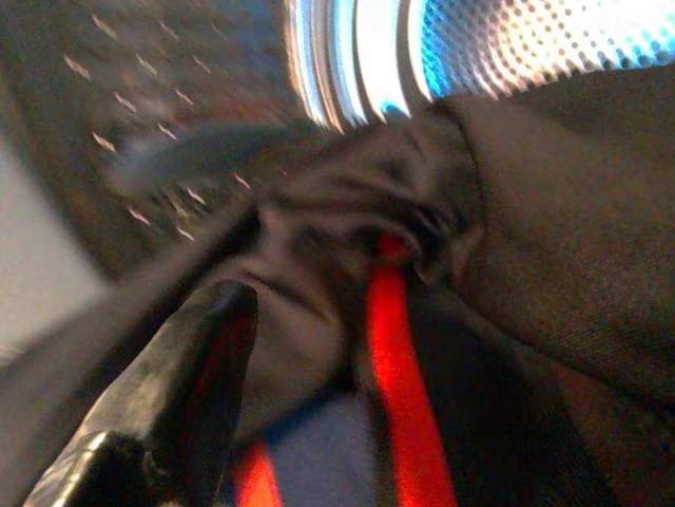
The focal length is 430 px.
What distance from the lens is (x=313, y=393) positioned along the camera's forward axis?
10.7 centimetres

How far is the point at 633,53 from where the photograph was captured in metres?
0.41

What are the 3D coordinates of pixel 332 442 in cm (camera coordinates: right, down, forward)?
(-0.1, 4.6, 10.1)

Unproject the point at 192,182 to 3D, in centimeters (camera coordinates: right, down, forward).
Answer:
(-12.8, -5.9, 37.3)

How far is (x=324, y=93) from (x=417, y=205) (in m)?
0.49

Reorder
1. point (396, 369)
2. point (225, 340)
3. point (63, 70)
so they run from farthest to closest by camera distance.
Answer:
point (63, 70) → point (396, 369) → point (225, 340)

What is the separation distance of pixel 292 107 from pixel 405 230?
1.619ft

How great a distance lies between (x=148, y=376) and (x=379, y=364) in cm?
5.9

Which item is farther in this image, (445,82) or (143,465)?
(445,82)

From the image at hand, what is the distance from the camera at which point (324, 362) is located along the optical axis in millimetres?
108

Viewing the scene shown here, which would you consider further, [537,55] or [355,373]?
[537,55]

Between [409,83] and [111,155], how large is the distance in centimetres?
36.6

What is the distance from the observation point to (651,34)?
15.99 inches

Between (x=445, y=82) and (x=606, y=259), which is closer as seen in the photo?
(x=606, y=259)

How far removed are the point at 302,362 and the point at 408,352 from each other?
0.089 ft

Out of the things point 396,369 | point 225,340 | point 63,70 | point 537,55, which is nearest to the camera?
point 225,340

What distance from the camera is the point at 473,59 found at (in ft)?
1.65

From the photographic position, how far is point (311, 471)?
9.8cm

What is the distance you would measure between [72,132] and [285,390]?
287mm

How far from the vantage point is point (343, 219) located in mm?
124

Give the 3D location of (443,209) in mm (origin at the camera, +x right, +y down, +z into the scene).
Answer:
(29, -11, 116)

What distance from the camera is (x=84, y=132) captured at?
0.31m

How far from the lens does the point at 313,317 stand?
0.11 m
